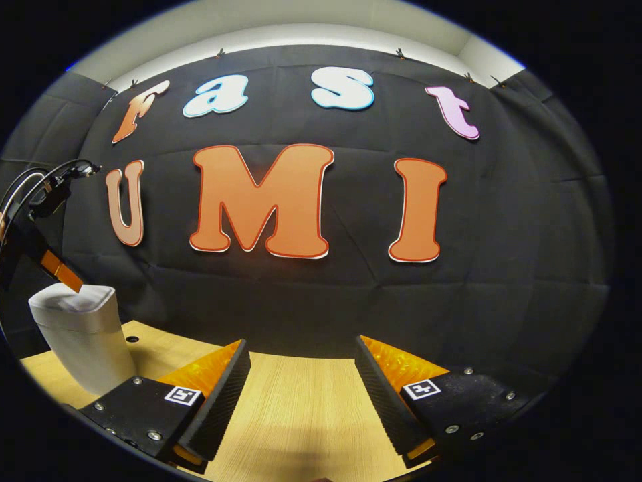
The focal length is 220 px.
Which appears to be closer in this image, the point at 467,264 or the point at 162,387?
the point at 162,387

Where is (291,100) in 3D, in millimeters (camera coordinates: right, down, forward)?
(-65, -452, 477)

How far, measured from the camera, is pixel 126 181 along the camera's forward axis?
17.56 inches

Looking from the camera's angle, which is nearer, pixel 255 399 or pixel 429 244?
pixel 255 399

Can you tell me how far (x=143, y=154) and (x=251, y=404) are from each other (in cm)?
87.0

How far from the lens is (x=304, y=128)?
0.48 metres

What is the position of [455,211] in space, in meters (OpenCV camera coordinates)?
(0.376, -0.092, 0.504)

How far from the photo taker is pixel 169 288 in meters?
0.51

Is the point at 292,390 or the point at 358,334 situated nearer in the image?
the point at 292,390

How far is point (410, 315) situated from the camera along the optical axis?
537 mm

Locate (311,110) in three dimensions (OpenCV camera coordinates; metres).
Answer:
(-0.013, -0.401, 0.478)

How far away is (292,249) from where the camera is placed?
488mm

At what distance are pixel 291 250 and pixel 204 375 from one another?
1.353 ft

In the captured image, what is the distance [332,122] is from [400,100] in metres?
0.26

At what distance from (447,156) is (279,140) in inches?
18.49

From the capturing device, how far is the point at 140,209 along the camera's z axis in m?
0.46

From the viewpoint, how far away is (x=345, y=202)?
488 mm

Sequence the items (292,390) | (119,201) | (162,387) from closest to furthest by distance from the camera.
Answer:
(162,387), (292,390), (119,201)

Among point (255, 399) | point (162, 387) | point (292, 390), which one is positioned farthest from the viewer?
point (292, 390)

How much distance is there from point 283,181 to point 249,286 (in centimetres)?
30.5

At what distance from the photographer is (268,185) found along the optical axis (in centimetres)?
47.1

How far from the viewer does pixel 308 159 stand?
473 mm

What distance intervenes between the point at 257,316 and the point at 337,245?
303mm
